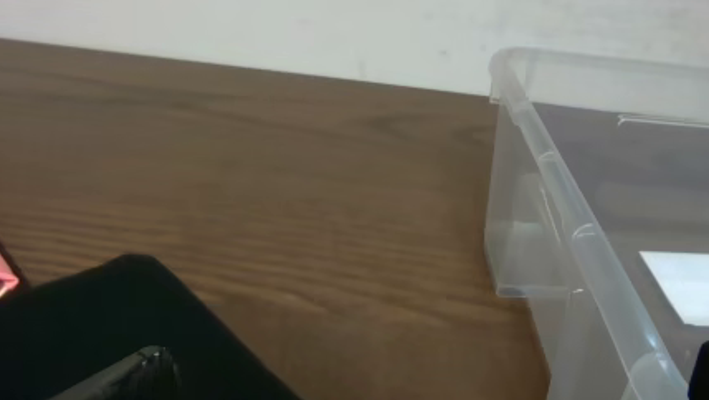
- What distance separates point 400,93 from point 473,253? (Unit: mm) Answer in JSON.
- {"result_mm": 268}
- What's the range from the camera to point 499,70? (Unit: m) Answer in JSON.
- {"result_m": 0.320}
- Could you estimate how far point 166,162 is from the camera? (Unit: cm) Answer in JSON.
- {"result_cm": 45.0}
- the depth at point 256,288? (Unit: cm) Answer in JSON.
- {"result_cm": 33.9}
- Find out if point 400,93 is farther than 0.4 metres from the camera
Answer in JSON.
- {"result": true}
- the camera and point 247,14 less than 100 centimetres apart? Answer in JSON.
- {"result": true}
